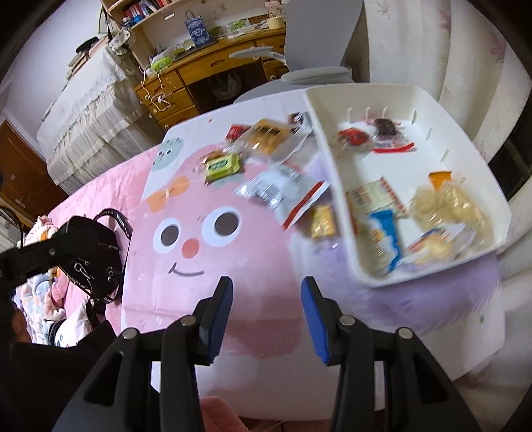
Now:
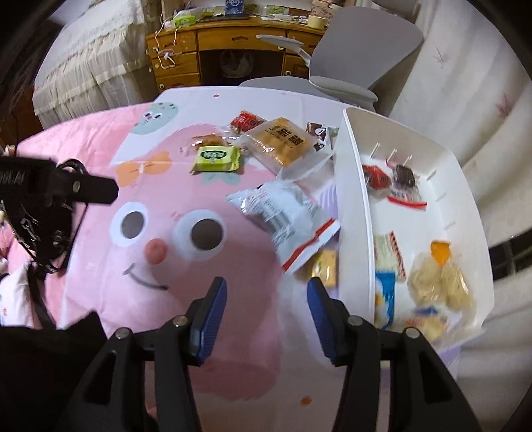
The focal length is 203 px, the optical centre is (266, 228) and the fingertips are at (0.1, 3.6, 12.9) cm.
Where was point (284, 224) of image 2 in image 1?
[275, 193]
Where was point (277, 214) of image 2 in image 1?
[268, 188]
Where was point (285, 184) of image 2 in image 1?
[274, 167]
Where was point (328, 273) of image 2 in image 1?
[327, 225]
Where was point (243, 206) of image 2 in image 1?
[244, 193]
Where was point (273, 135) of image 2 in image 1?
[257, 134]
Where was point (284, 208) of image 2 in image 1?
[273, 182]
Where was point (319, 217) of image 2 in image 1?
[306, 182]
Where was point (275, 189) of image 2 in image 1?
[265, 172]
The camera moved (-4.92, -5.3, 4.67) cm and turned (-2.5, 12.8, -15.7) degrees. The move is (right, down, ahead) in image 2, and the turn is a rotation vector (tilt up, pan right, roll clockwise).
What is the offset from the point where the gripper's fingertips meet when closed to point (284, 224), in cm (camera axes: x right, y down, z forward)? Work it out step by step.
In image 1: (275, 193)
Lens distortion: small
Without the rotation = (275, 193) rotated by (2.5, -12.8, 15.7) degrees = (240, 181)
Shift in x = 240 - 284 = -44 px
Pixels from centre = 240 - 266 = -26 px
Depth = (focal length × move right - pixels from centre × move ahead) / shift = (203 × (-4.92) - (-26) × 4.67) / (-44) = (-998.76 - (-121.42)) / (-44) = -877.34 / (-44) = 19.9 cm
Right of the camera = (x - centre x) × depth / focal length = (284 - 266) × 19.9 / 203 = 1.8 cm
Down from the camera = (y - centre y) × depth / focal length = (224 - 228) × 19.9 / 203 = -0.4 cm
From the fingertips = (right, down, depth) - fingertips = (1.8, -0.4, 19.9) - (0.1, 3.6, 12.9) = (1.7, -4.0, 7.0) cm
Between the fingers? no
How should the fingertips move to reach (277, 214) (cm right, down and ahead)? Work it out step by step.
In image 1: (268, 188)
Lens distortion: small
Without the rotation = (268, 188) rotated by (2.5, -12.8, 15.7) degrees = (235, 174)
Shift in x = 235 - 277 = -42 px
Pixels from centre = 235 - 266 = -31 px
Depth = (focal length × move right - pixels from centre × move ahead) / shift = (203 × (-4.92) - (-31) × 4.67) / (-42) = (-998.76 - (-144.77)) / (-42) = -853.99 / (-42) = 20.3 cm
Right of the camera = (x - centre x) × depth / focal length = (277 - 266) × 20.3 / 203 = 1.1 cm
Down from the camera = (y - centre y) × depth / focal length = (214 - 228) × 20.3 / 203 = -1.4 cm
From the fingertips = (right, down, depth) - fingertips = (1.1, -1.4, 20.3) - (0.1, 3.6, 12.9) = (1.0, -5.0, 7.4) cm
Between the fingers? no
